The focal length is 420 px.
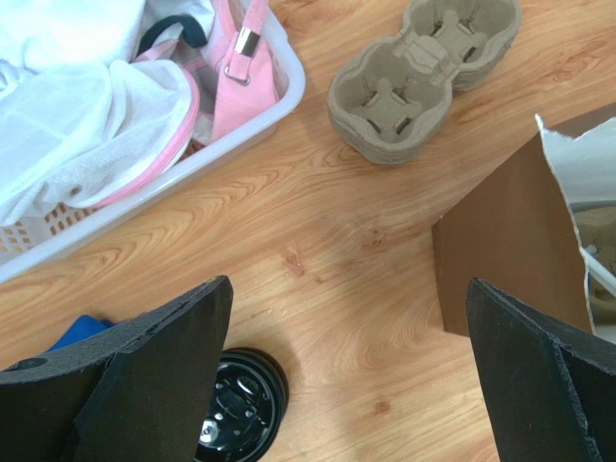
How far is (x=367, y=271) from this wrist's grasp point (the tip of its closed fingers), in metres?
0.290

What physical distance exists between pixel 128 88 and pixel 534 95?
42.0 cm

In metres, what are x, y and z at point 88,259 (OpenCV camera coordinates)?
(-0.230, 0.030, 0.464)

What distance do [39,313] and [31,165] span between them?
199 mm

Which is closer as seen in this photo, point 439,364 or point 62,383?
point 62,383

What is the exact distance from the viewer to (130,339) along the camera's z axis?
0.091 metres

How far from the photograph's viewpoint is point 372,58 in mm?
401

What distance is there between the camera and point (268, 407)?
34.0 cm

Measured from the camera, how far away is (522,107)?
45.0cm

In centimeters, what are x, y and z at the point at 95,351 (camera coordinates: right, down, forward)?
(-4.1, 2.3, 8.5)

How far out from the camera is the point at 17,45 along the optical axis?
392mm

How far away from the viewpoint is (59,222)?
1.536 feet

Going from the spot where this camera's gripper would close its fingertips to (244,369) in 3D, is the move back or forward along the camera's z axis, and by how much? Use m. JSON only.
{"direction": "forward", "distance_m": 0.197}

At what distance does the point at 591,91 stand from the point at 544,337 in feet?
1.605

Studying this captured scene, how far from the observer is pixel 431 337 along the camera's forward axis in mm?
414

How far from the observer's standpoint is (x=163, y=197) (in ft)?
1.538

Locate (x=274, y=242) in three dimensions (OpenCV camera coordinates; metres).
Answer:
(-0.034, 0.012, 0.449)

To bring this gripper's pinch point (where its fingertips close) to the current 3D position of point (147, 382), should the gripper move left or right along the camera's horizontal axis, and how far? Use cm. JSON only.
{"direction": "left", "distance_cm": 4.8}

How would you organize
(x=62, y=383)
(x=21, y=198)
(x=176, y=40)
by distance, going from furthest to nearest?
(x=176, y=40)
(x=21, y=198)
(x=62, y=383)

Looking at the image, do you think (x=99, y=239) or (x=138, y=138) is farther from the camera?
(x=99, y=239)

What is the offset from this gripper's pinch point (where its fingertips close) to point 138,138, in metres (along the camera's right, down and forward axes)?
(-0.148, -0.093, 0.196)

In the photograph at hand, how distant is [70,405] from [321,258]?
0.377m

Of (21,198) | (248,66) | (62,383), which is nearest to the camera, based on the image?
(62,383)

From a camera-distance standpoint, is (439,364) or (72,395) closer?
(72,395)

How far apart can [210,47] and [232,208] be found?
0.162m

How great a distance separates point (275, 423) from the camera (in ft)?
1.103

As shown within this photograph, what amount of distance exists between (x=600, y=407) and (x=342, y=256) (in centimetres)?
37.5
